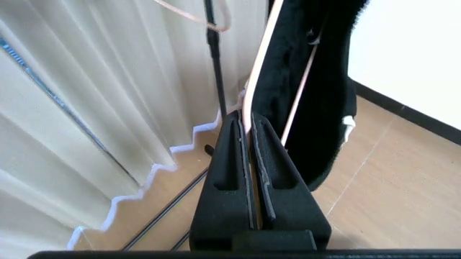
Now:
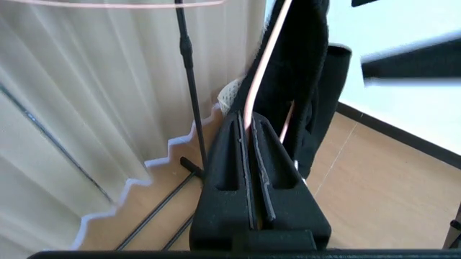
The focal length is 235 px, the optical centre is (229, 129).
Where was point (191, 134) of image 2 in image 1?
[217, 121]
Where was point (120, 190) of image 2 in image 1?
[147, 174]
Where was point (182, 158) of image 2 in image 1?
[207, 146]
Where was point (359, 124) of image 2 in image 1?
[399, 117]
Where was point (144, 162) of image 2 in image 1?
[169, 148]
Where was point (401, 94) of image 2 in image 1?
[454, 85]
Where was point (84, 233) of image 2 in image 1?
[114, 213]
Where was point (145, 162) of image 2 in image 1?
[171, 149]
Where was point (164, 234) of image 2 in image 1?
[187, 220]
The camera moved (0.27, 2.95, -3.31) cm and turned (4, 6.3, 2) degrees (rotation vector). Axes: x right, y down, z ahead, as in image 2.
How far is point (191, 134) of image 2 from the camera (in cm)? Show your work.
Match in image 1: (217, 121)
Lens distortion: small
Corrected for the turn = (217, 121) rotated by (-4, -6.3, -2) degrees = (191, 138)
Disparity in y = 138 - 134 = 4 px, too small to triangulate
Depth ≈ 144.9 cm
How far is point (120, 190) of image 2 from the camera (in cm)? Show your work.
Match in image 1: (147, 174)
Lens distortion: small
Corrected for the turn = (147, 174) rotated by (-4, -6.3, -2) degrees = (117, 197)
Disparity in y = 197 - 190 = 7 px, too small to triangulate
Depth ≈ 117.2 cm
